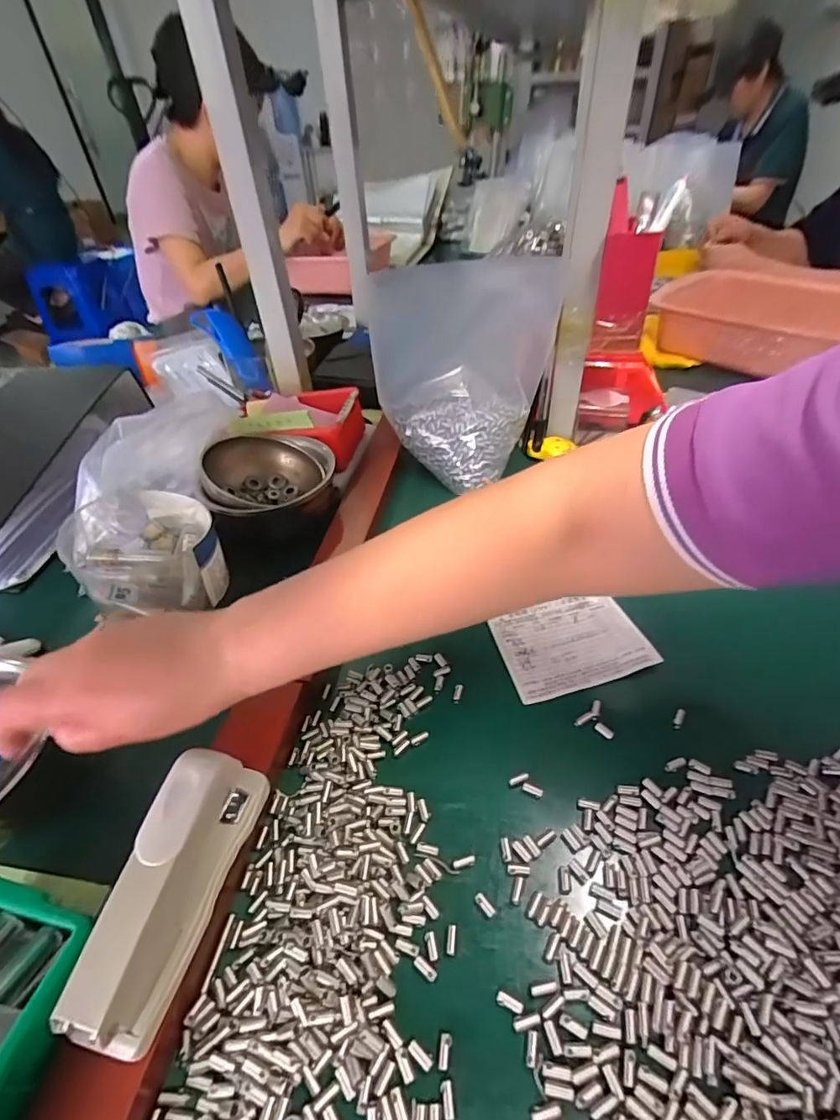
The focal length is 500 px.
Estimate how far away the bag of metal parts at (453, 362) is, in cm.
52.5
